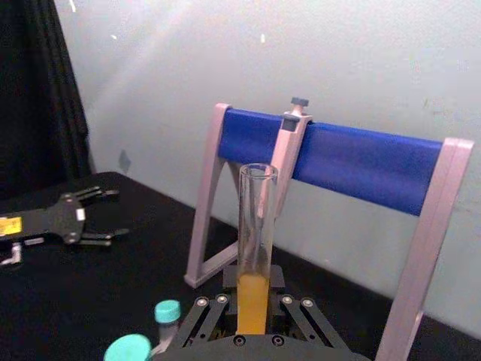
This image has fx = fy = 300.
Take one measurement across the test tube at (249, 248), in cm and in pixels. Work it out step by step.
Physical size ≈ 1.5 cm
Opposite edges: (238, 248), (271, 249)
Size in the image = sqrt((271 - 238)^2 + (249 - 248)^2) = 33 px
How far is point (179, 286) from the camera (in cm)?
46.2
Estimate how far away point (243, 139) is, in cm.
39.0
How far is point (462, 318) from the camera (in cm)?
38.7
